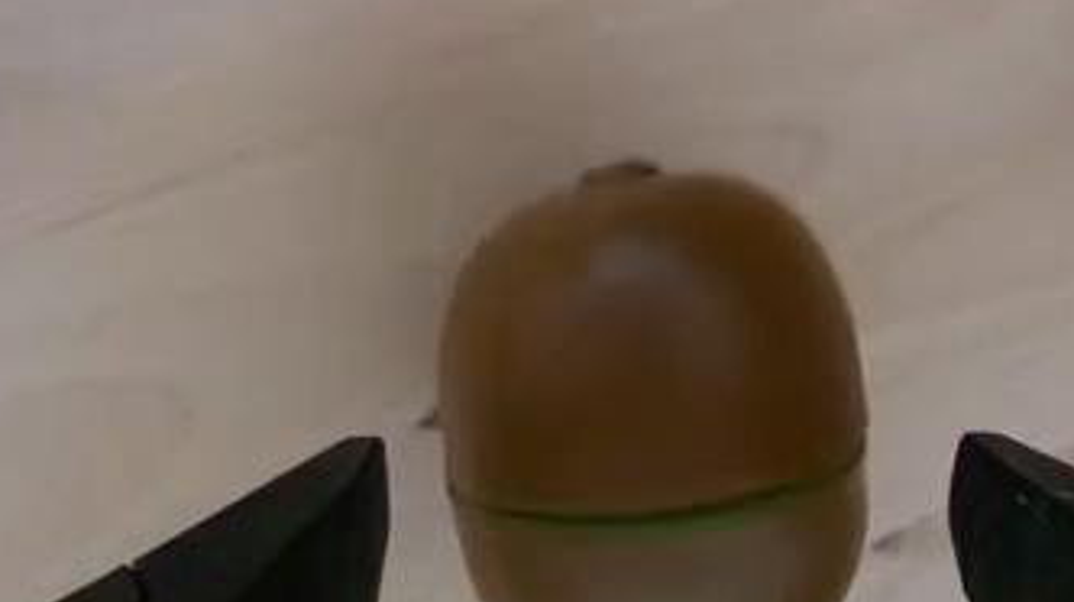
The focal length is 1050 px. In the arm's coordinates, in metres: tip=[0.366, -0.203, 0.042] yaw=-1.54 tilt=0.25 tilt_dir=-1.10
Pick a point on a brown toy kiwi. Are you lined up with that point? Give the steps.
Brown toy kiwi: at (651, 464)
Going straight down, the gripper lands at: (643, 477)
Error right in the picture: about 0.001 m
Error up in the picture: about 0.002 m
Picture right, in the arm's axes = (cos(yaw), sin(yaw)) = (cos(-1.54), sin(-1.54)) = (0.031, -1.000)
Picture up, in the arm's axes = (-sin(yaw), cos(yaw)) = (1.000, 0.031)
Move = error right * picture right + error up * picture up = 0.001 * (0.031, -1.000) + 0.002 * (1.000, 0.031) = (0.002, -0.001) m
Goal = tip + move = (0.366, -0.203) + (0.002, -0.001) = (0.368, -0.204) m
Distance to move = sqrt(0.002^2 + (-0.001)^2) = 0.002 m
Lined up (within 0.02 m)? 0.002 < 0.02, so yes
